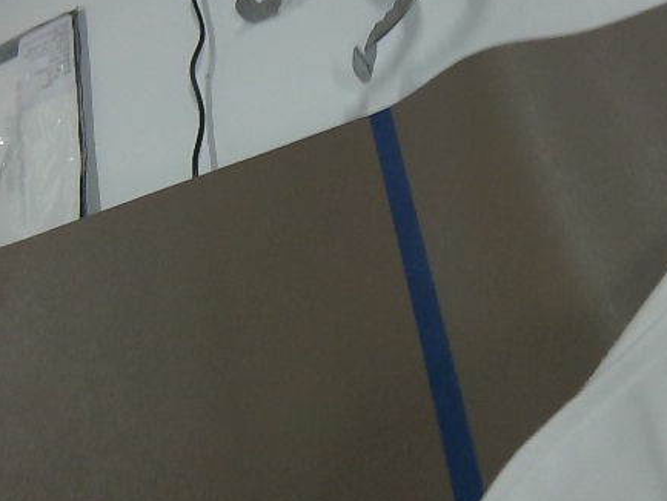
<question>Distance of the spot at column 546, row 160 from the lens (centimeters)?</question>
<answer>The spot at column 546, row 160 has a depth from the camera of 27.3cm.</answer>
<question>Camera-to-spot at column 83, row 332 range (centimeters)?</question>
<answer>The z-distance from the camera to the spot at column 83, row 332 is 31.7cm.</answer>
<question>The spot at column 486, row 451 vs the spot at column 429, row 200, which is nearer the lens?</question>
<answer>For the spot at column 486, row 451 versus the spot at column 429, row 200, closer to the camera is the spot at column 486, row 451.</answer>
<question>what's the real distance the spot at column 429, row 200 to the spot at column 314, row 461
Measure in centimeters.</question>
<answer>As the crow flies, the spot at column 429, row 200 to the spot at column 314, row 461 is 10.9cm.</answer>
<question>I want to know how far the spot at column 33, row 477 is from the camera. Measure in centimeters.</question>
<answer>From the viewpoint of this photo, the spot at column 33, row 477 is 29.2cm away.</answer>
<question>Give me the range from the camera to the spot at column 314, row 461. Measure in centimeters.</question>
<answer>By my estimate, the spot at column 314, row 461 is 25.2cm from the camera.</answer>
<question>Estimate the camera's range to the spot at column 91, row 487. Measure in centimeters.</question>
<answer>In this image, the depth of the spot at column 91, row 487 is roughly 28.0cm.</answer>
